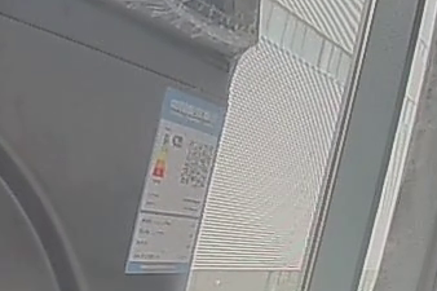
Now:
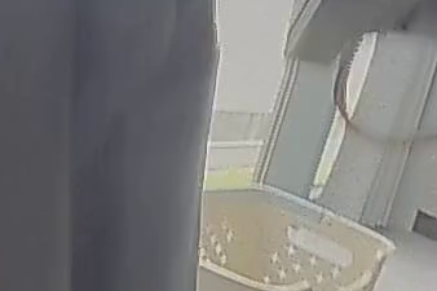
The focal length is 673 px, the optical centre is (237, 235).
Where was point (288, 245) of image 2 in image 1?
out of view
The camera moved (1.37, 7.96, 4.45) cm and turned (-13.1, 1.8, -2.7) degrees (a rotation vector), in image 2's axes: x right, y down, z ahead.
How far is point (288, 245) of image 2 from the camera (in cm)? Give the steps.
Match in image 1: out of view, so can't triangulate
Depth by eye ≈ 102.7 cm
